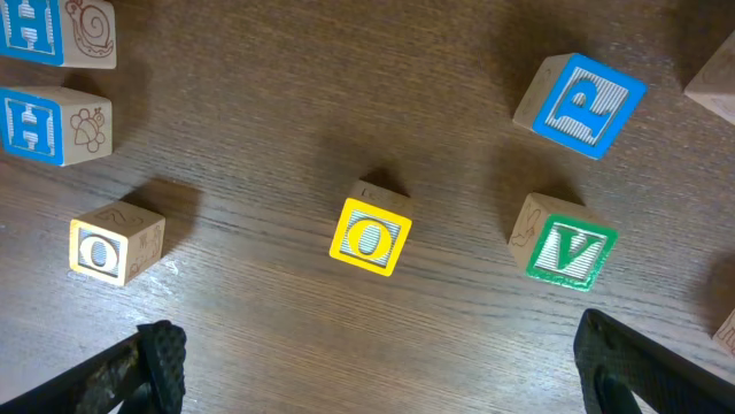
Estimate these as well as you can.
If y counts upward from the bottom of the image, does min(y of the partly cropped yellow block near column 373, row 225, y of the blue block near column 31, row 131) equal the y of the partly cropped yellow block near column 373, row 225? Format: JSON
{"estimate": "yes"}
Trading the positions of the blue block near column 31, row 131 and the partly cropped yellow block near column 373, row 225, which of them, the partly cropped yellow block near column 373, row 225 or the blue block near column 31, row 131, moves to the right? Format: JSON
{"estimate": "the blue block"}
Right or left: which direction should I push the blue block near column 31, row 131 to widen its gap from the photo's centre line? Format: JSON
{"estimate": "left"}
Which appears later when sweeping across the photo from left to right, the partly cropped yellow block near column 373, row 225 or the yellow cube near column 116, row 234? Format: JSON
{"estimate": "the partly cropped yellow block"}
